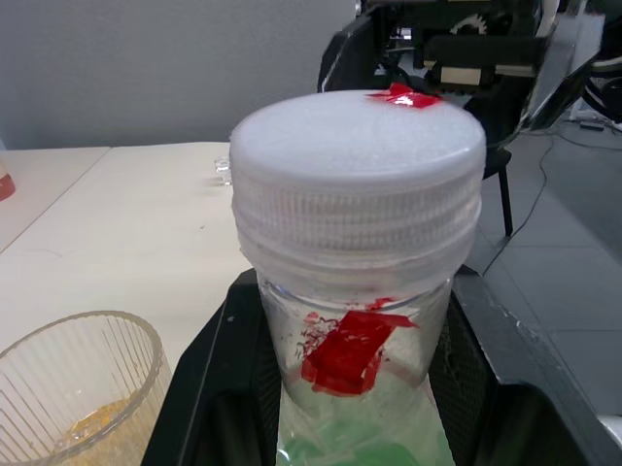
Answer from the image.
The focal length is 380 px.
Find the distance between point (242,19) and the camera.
about 54.2 cm
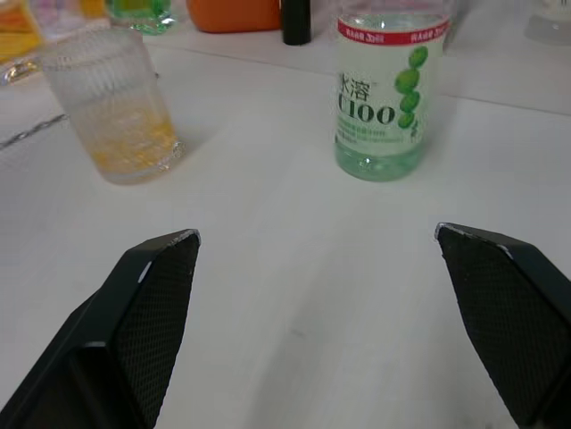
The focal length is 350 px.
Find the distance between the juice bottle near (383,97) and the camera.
about 20.5 cm
